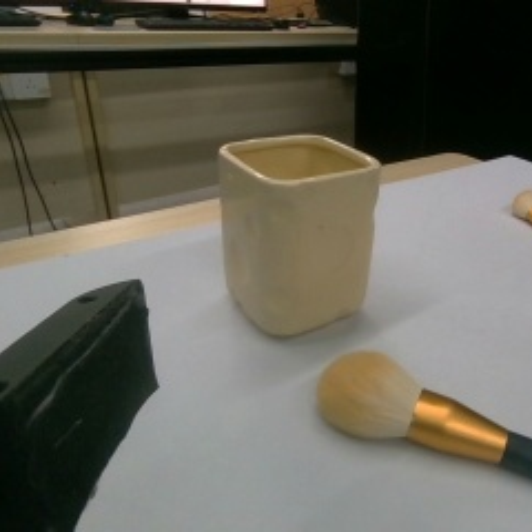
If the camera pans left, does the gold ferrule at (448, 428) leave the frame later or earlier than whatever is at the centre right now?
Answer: earlier
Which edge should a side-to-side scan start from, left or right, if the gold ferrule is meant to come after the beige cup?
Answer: left
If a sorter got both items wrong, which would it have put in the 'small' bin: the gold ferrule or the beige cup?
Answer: the beige cup
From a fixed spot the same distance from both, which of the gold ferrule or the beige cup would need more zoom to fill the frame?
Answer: the gold ferrule
